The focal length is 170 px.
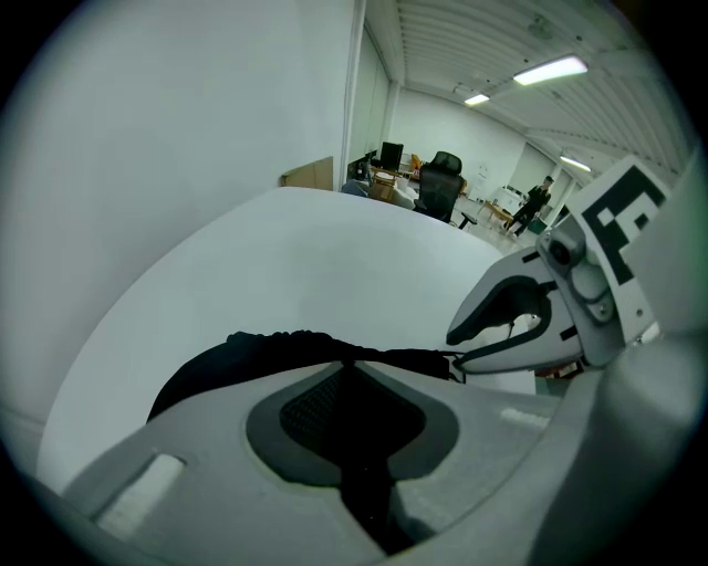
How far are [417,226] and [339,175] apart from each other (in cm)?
126.6

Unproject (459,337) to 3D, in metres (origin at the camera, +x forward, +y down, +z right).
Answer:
(0.132, 0.052, 0.098)

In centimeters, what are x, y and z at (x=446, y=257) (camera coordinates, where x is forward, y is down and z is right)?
(26.3, -4.0, 16.3)

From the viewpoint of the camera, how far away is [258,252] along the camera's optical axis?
235 millimetres

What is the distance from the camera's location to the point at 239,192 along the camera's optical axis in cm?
46.1

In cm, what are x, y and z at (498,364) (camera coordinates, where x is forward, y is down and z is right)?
(9.3, 6.3, 10.9)

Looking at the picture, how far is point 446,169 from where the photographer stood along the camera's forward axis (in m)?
1.437

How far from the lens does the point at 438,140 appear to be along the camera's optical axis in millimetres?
3151

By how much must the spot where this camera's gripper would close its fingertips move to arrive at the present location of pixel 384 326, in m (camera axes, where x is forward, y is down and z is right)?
(0.063, -0.004, 0.027)

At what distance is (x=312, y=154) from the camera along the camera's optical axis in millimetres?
800

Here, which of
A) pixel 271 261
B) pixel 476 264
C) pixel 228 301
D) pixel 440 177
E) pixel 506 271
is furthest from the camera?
pixel 440 177

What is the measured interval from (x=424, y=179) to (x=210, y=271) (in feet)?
6.422

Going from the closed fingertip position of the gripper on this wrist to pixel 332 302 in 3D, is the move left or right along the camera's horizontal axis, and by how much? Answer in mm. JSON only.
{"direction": "left", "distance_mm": 30}

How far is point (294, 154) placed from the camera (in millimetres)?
660

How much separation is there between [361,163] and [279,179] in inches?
94.12

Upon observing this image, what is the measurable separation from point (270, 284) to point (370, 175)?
2842mm

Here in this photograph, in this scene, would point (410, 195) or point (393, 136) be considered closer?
point (410, 195)

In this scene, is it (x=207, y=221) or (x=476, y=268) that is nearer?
(x=476, y=268)

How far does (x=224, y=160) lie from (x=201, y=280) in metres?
0.418

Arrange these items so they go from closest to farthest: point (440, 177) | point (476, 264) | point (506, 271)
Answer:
point (506, 271), point (476, 264), point (440, 177)

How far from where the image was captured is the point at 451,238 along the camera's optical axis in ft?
1.011

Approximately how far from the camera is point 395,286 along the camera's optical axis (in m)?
0.210

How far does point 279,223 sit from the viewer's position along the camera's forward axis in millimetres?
291

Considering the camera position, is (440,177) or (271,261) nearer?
(271,261)

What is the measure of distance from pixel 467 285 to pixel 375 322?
161 millimetres

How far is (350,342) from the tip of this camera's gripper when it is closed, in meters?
0.050
